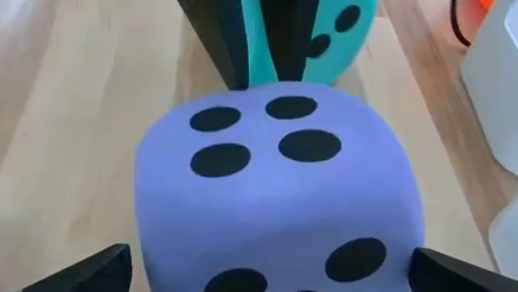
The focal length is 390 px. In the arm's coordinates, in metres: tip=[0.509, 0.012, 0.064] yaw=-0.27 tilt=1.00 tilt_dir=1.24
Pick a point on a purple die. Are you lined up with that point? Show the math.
Purple die: pixel (279, 211)
Spot straight below the gripper: (274, 261)
Error right in the image ≈ -0.002 m
Error up in the image ≈ 0.001 m
Image right, in the arm's axes = (cos(yaw), sin(yaw)) = (cos(-0.27), sin(-0.27)) = (0.964, -0.267)
Image up, in the arm's axes = (-sin(yaw), cos(yaw)) = (0.267, 0.964)
Move = error right × image right + error up × image up = -0.002 × (0.964, -0.267) + 0.001 × (0.267, 0.964) = (-0.002, 0.001) m
Target = tip + move = (0.509, 0.012) + (-0.002, 0.001) = (0.507, 0.013) m
Length of the move = √((-0.002)² + 0.001²) = 0.002 m
Lined up (within 0.02 m)? 0.002 < 0.02, so yes
